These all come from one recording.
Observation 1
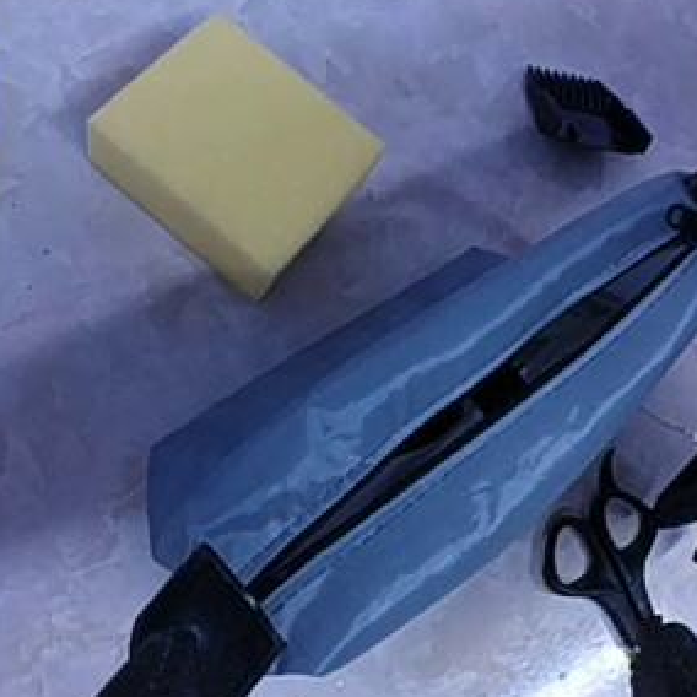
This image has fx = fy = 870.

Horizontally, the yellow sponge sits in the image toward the left.
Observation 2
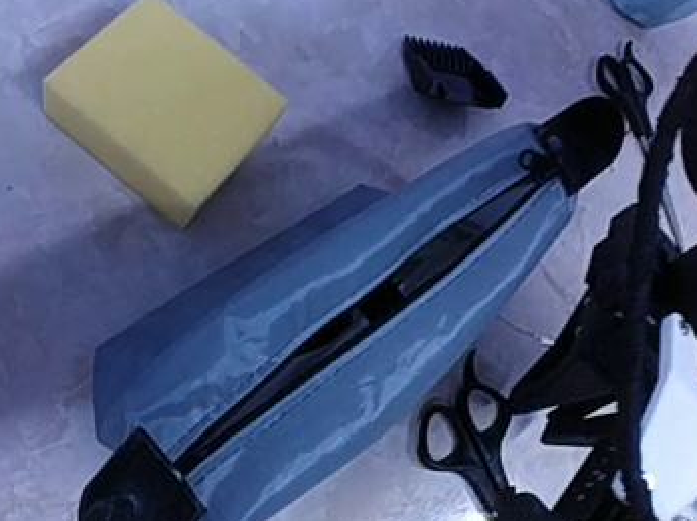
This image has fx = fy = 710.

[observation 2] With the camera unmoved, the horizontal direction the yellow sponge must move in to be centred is right.
